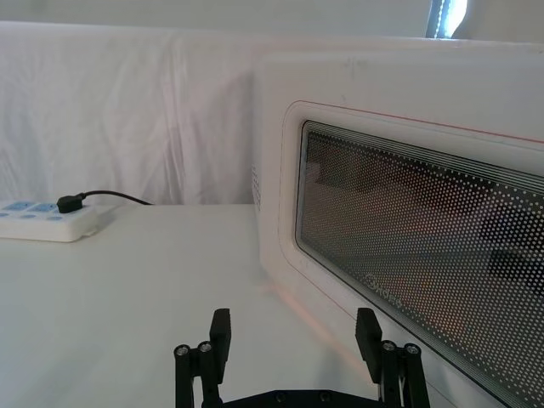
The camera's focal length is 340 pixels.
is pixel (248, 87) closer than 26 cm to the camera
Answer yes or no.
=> No.
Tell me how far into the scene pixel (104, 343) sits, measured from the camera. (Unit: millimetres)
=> 300 mm.
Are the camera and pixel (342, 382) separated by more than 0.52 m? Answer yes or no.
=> No.
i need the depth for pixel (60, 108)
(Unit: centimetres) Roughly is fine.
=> 60 cm.
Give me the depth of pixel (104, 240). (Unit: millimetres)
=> 480 mm.
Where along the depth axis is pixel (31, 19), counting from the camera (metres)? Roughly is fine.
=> 0.76 m.
